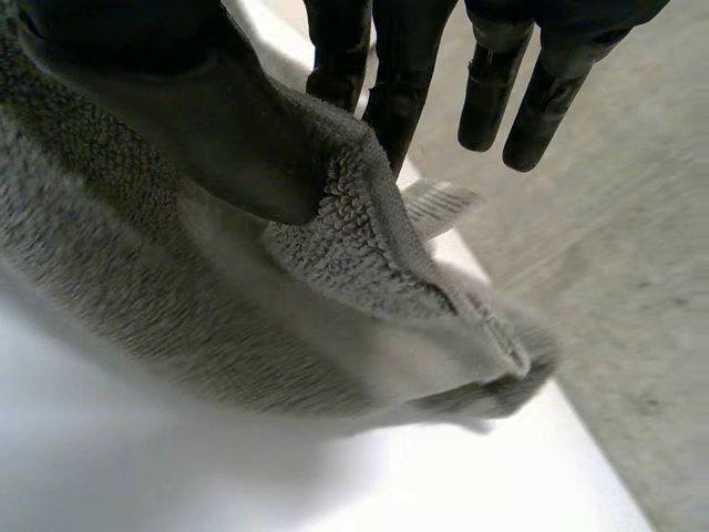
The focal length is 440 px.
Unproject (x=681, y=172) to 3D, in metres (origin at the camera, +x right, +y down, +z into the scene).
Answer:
(0.398, -0.108, 0.519)

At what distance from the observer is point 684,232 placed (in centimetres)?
50.5

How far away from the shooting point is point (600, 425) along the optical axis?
1.696ft

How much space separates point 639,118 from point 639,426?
0.383 meters

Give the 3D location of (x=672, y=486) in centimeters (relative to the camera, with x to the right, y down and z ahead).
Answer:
(34.7, 24.0, 46.5)

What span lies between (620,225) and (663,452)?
0.874 ft

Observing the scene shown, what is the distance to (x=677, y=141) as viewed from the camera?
1.734 feet

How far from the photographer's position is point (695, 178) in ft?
1.672

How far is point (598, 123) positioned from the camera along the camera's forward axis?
591mm

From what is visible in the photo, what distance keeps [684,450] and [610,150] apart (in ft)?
1.208

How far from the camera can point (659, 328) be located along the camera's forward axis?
0.501 meters

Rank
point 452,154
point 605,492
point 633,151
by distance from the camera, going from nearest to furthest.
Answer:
point 605,492
point 633,151
point 452,154

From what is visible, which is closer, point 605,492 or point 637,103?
point 605,492

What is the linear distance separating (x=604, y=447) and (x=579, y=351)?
0.112m

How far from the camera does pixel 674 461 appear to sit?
46.8 cm

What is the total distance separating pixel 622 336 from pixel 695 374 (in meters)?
0.077

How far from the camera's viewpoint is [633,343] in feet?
1.689

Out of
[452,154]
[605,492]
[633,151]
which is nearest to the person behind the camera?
[605,492]

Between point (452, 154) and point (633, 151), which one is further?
point (452, 154)

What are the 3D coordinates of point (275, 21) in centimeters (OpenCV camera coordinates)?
(-12.3, -39.4, 70.9)

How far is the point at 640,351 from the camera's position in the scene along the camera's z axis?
19.97 inches

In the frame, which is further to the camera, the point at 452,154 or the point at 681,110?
the point at 452,154

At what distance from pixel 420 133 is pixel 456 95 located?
87 millimetres
